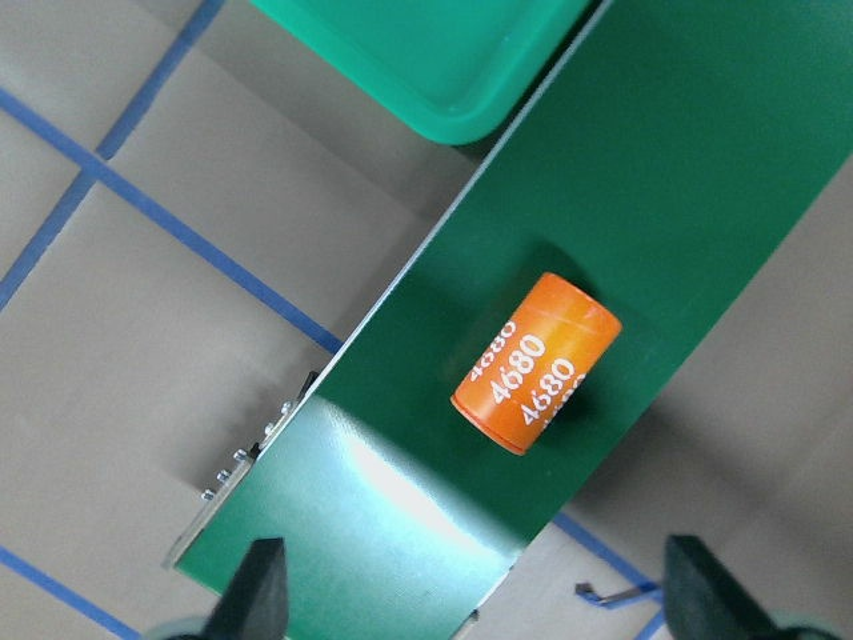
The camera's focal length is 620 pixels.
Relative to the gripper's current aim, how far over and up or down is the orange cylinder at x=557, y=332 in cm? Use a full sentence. To center the orange cylinder at x=557, y=332 on the tool axis, the gripper moves 4.8 centimetres right and 3.8 centimetres up.
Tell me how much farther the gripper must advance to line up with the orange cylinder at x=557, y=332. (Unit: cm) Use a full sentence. In the pointing direction, the distance still to close between the jaws and the orange cylinder at x=557, y=332 is 13.8 centimetres.
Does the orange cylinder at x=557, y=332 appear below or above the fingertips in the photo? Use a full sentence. The orange cylinder at x=557, y=332 appears above the fingertips in the photo.
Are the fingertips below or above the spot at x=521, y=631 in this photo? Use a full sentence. In the photo, the fingertips are above the spot at x=521, y=631.
